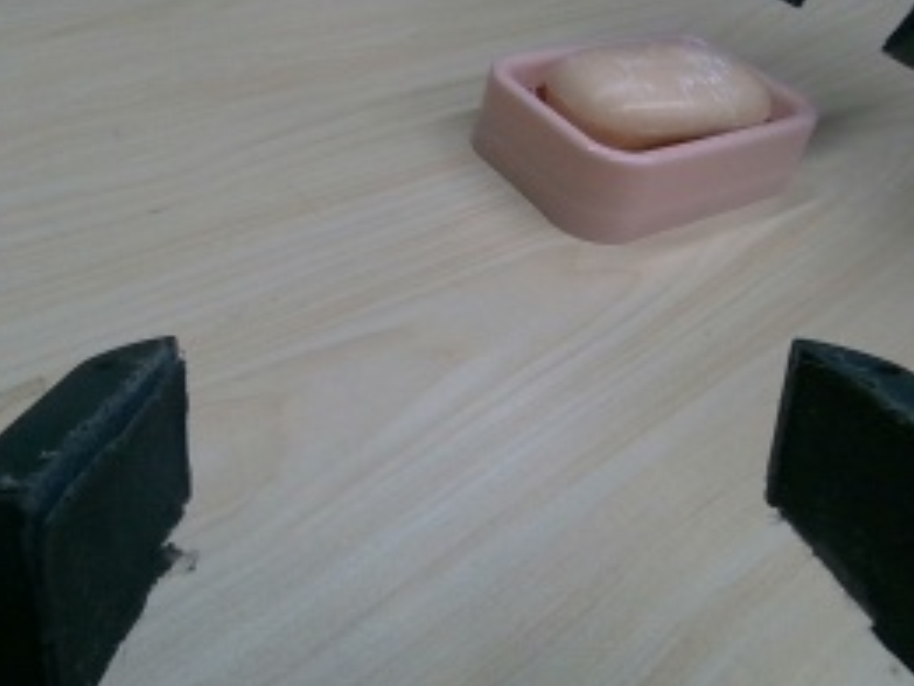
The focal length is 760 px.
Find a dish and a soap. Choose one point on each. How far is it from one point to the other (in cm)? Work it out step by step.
Dish: at (642, 162), depth ≈ 25.6 cm
Soap: at (656, 89), depth ≈ 27.5 cm
Gap across the image ≈ 3.3 cm
Depth gap = 27.5 - 25.6 = 1.9 cm
Straight-line distance = √(gap across the image² + depth gap²) = √(3.3² + 1.9²) = 3.8 cm
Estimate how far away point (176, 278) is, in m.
0.232
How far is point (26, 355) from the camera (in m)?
0.203
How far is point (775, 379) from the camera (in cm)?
23.7
